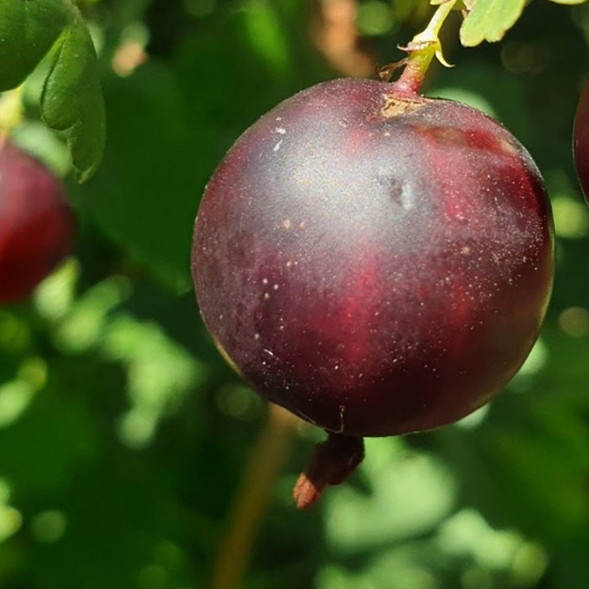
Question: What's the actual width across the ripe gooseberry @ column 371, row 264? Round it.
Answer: 2 centimeters

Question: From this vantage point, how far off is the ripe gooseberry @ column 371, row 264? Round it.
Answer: 9 centimeters

